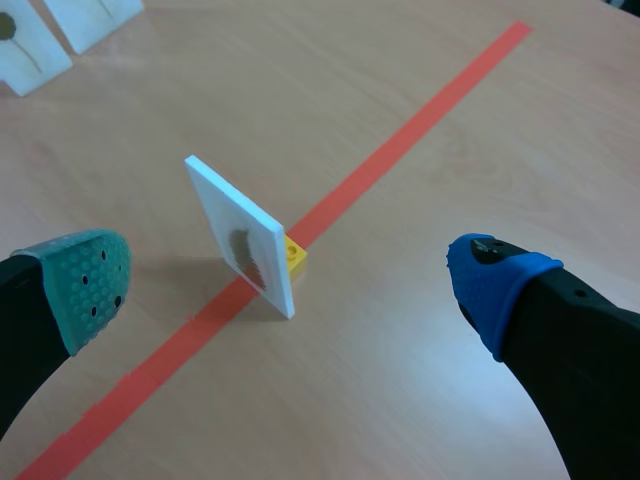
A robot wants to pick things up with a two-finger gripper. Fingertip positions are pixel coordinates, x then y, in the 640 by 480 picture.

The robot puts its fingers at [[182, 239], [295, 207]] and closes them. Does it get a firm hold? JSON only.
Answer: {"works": true}

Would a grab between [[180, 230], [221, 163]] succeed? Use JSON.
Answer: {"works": true}

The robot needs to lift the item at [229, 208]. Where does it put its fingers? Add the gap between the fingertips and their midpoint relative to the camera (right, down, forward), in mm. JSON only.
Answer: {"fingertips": [[204, 253], [276, 197]], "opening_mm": 49, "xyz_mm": [-45, -7, 208]}

